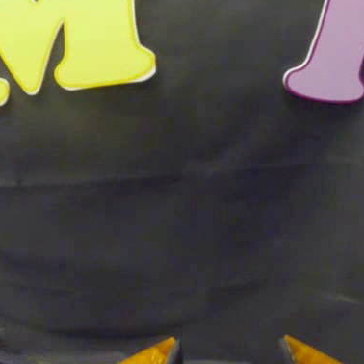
I need to know which is nearer the camera, the black cloth wall at [209, 198] or the point at [345, 68]. The point at [345, 68]
What is the depth value of the point at [340, 167]? About 410 millimetres
How far is the black cloth wall at [209, 198] to the point at [215, 232]? About 70 millimetres
So how far away from us is the point at [215, 232] in this picture? About 486 millimetres
Which is farther from the spot the photo was taken from, the point at [302, 108] or the point at [66, 198]? The point at [66, 198]
Estimate the distance from the camera to the point at [33, 97]. About 398 millimetres
